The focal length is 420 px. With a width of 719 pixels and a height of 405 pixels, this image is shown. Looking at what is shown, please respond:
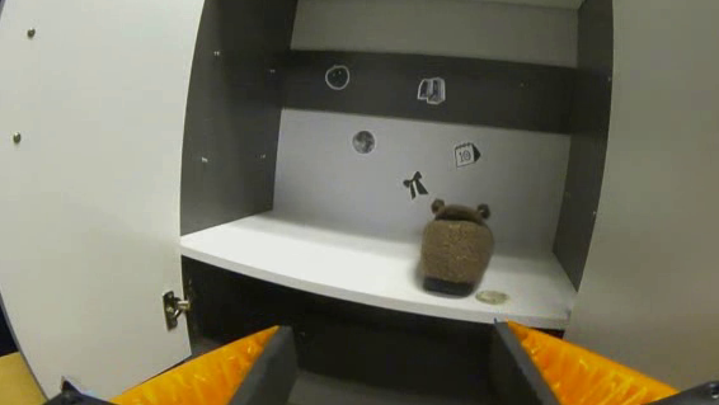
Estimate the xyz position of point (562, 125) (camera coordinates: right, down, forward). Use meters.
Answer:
(0.324, -0.134, 0.577)

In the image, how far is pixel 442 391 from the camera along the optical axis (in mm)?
477

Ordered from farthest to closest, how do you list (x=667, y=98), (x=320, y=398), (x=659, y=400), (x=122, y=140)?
(x=320, y=398)
(x=122, y=140)
(x=667, y=98)
(x=659, y=400)

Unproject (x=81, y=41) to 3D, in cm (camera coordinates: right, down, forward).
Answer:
(-26.9, -15.9, 28.6)

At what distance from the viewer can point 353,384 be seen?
0.491 metres

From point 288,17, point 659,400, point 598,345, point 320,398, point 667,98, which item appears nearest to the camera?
point 659,400

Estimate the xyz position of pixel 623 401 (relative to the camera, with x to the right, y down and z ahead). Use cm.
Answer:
(6.9, 6.6, 8.0)

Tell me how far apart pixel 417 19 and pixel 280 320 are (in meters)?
0.623

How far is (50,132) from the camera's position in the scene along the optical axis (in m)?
0.281

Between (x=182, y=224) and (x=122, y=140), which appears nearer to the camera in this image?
(x=122, y=140)

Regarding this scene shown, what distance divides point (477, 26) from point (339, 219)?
44.6 centimetres

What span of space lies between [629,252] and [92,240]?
0.479 metres

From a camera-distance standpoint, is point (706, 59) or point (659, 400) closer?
point (659, 400)

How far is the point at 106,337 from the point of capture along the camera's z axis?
36.0 centimetres

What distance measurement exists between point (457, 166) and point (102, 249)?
1.726 feet

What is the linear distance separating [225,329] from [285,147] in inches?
14.77

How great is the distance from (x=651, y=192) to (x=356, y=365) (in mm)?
461

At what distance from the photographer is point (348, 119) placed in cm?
67.8

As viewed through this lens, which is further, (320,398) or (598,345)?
(320,398)

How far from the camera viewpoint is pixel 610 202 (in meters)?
0.300

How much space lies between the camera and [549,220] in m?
0.606

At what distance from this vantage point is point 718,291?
0.416 ft

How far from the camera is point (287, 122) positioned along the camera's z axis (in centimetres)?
71.2
